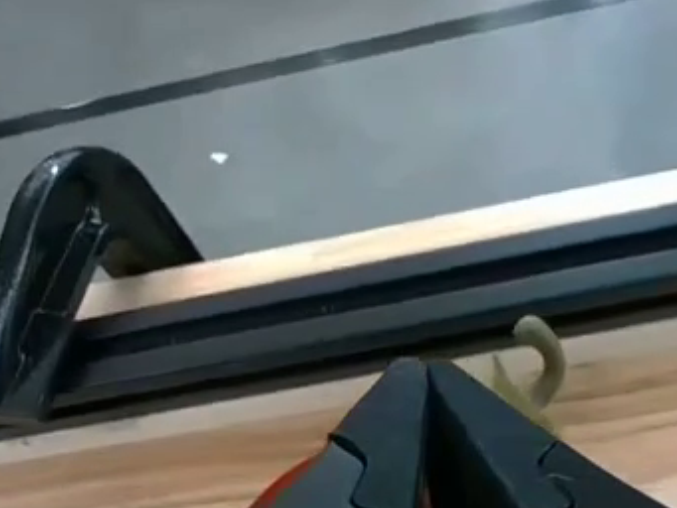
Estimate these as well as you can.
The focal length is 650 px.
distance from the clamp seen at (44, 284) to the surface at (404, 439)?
roughly 11.2cm
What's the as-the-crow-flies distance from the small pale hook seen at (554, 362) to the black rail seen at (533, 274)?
~2.2cm
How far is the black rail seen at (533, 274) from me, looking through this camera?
14.8cm.
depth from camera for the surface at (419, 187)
Close to 122.1cm.
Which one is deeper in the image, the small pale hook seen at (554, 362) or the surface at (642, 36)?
I'd go with the surface at (642, 36).
